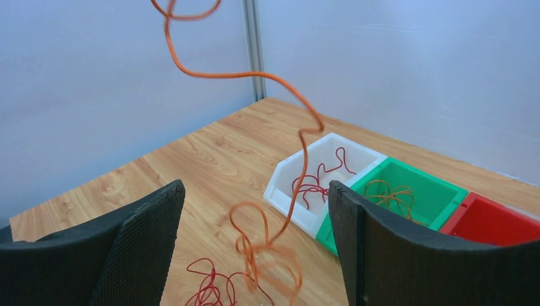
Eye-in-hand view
Prompt: In the image, going from the white plastic bin near (364, 159) to the red plastic bin near (484, 222), is the direction up or down?
Response: down

Prompt: Which direction should the gripper move sideways to line up with the white plastic bin near (364, 159)?
Response: right

Prompt: Seen from the wrist camera, is moving the red plastic bin near (484, 222) toward the white plastic bin near (364, 159) a move to the right or to the left?
Response: left

Prompt: Based on the image, should the gripper go left or right to approach the green plastic bin near (439, 196)?
Response: right

Prompt: If the gripper moves 10 centimeters forward, will its fingertips overshoot the red plastic bin near (484, 222)? Yes or no?
Response: yes

